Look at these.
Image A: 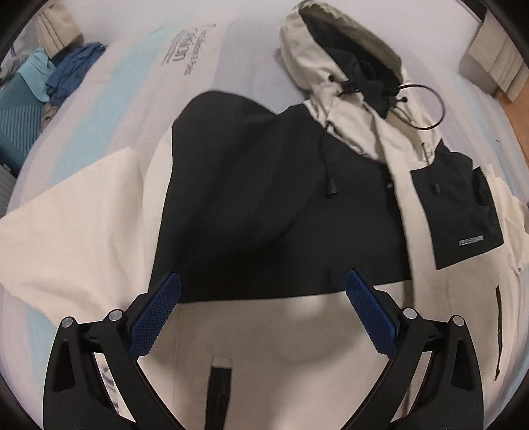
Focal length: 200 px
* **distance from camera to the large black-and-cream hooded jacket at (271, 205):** 15 cm
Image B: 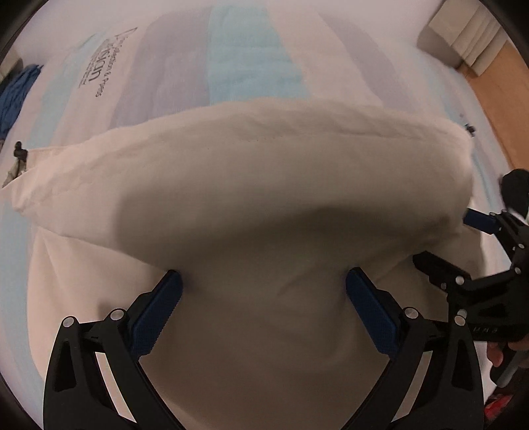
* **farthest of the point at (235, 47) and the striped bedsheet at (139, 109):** the point at (235, 47)
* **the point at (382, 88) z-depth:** 27 cm
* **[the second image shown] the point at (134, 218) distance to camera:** 11 cm
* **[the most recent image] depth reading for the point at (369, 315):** 8 cm
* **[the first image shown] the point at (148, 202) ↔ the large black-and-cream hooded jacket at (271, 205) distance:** 9 cm
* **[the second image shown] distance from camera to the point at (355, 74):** 27 cm
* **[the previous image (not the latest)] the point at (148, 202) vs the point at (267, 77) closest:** the point at (148, 202)
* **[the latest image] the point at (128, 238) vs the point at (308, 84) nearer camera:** the point at (128, 238)
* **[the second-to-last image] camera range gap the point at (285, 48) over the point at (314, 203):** 8 cm
